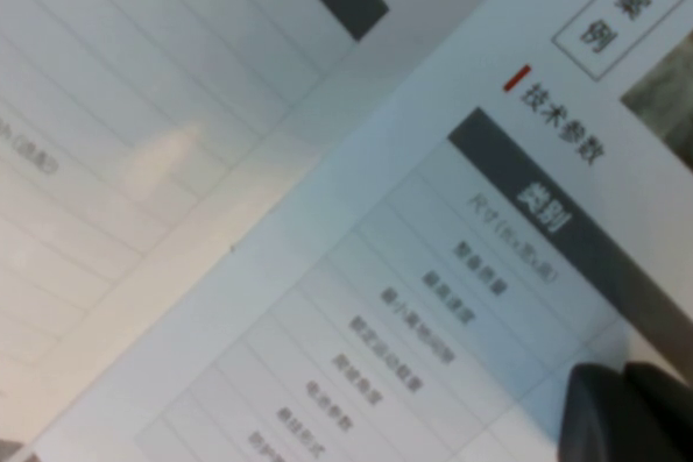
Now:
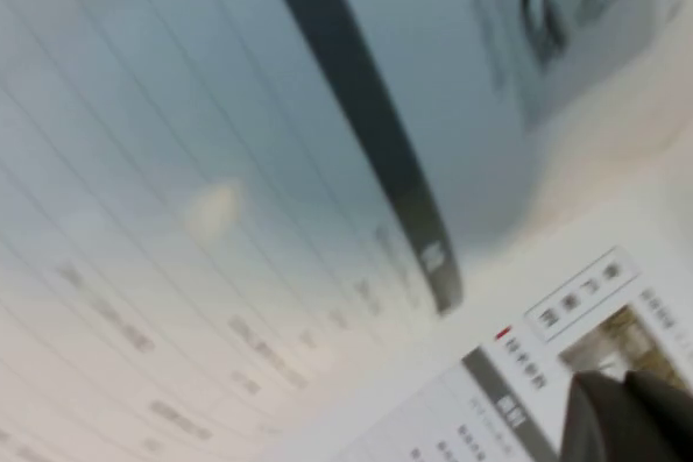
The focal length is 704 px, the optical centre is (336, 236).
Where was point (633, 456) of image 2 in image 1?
on the gripper
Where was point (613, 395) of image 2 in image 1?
on the gripper
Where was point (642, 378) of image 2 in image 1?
on the gripper
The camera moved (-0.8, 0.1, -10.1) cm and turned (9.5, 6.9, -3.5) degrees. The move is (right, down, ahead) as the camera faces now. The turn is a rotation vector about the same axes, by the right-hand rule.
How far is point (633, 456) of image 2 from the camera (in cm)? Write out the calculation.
Match in image 1: it moves with the camera, so can't triangulate
Estimated depth ≈ 8.8 cm
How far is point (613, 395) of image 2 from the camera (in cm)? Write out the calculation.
Match in image 1: it moves with the camera, so can't triangulate
Estimated depth ≈ 10.6 cm
